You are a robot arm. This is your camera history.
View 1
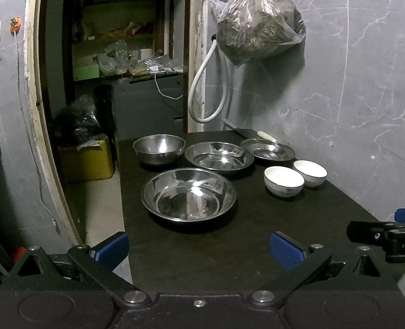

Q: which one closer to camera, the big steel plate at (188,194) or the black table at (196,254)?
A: black table
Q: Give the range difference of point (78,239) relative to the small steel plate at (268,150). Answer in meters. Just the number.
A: 0.431
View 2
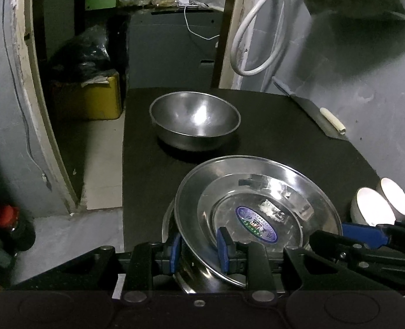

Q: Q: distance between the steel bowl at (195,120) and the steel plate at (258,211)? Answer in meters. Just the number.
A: 0.189
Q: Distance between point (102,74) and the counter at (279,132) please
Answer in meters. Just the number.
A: 1.410
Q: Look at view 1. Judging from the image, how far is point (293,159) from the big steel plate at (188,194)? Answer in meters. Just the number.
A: 0.359
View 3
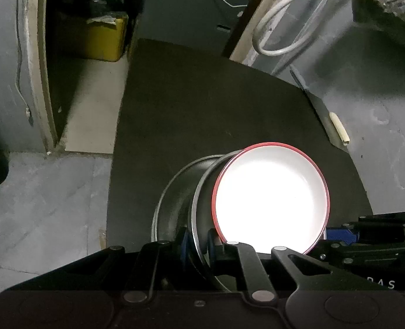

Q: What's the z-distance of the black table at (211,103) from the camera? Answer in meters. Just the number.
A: 0.317
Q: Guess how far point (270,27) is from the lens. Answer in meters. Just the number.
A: 0.591
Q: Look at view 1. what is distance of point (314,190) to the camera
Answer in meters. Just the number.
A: 0.458
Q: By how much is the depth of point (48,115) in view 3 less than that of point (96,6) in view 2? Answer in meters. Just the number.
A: 0.429
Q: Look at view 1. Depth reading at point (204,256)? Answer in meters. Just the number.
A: 0.289
